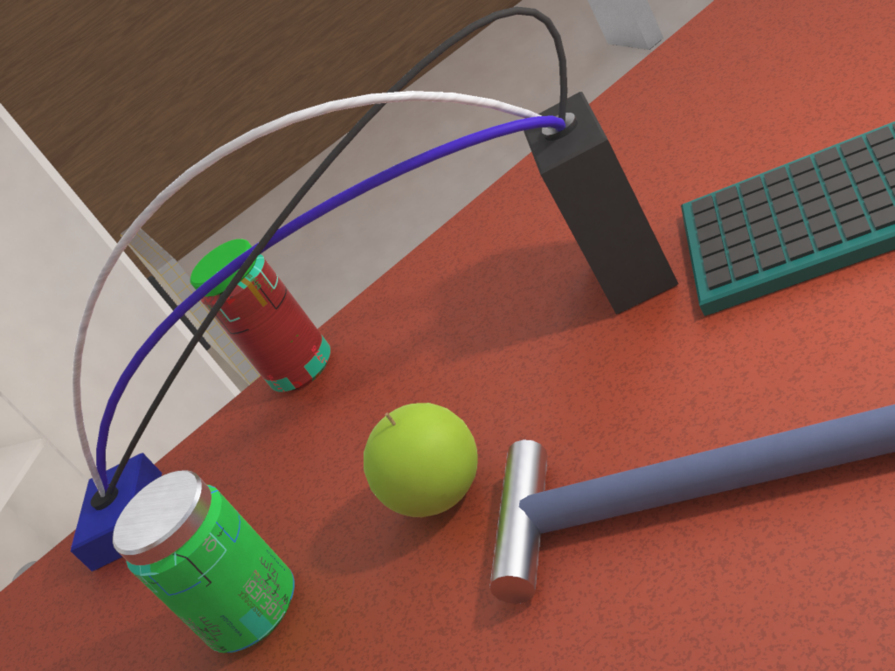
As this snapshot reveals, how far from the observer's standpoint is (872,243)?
2.377 feet

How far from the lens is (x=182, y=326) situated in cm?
158.5

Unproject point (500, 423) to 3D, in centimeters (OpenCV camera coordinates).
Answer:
(3.8, 6.3, 79.6)

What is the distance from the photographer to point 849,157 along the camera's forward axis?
797 mm

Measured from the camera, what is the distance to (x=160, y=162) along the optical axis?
369.7 centimetres

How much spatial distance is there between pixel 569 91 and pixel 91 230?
2.104m

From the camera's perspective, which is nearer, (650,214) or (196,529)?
(196,529)

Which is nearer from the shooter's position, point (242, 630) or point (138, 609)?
point (242, 630)

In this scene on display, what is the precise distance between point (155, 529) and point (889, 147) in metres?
0.564

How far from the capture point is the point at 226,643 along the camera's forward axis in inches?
29.07

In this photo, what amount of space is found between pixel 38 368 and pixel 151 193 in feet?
6.790

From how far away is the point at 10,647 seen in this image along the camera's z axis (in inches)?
35.03

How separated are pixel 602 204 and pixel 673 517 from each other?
0.231 metres

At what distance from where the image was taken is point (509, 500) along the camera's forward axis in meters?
0.691

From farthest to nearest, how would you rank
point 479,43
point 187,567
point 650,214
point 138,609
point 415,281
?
point 479,43 > point 415,281 > point 650,214 > point 138,609 > point 187,567

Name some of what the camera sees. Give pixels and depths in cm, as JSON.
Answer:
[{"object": "jar", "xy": [204, 561], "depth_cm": 70.2}]

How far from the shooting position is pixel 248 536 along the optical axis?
0.735 meters

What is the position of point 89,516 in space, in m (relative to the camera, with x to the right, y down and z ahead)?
(-0.296, 0.150, 0.917)
